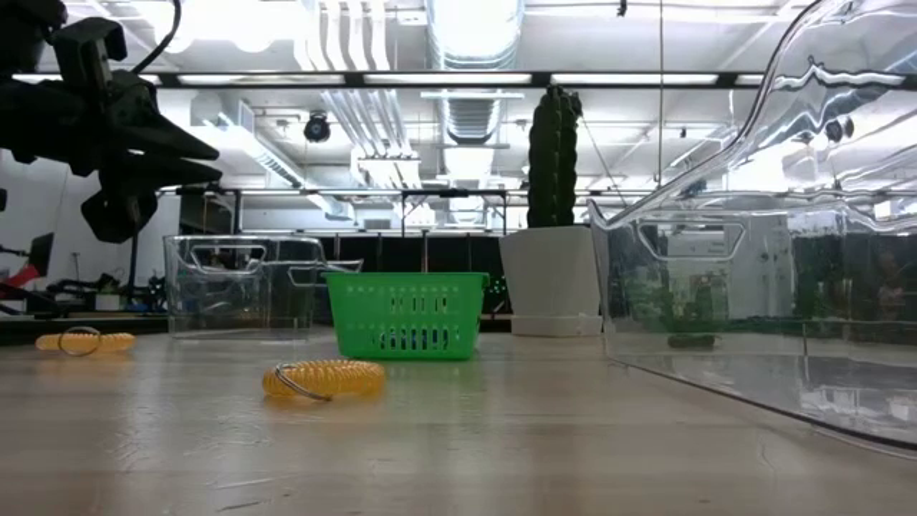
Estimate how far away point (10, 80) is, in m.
0.367
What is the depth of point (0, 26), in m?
0.360
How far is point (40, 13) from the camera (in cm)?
37.8
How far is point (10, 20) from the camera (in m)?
0.364
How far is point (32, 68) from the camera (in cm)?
39.3
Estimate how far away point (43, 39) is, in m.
0.386
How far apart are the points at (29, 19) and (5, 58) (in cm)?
3.6
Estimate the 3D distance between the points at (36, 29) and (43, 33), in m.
0.007
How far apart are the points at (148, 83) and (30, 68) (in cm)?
8.3
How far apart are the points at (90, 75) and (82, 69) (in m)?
0.007
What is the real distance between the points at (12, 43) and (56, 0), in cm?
5.3
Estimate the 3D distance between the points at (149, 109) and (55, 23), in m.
0.109
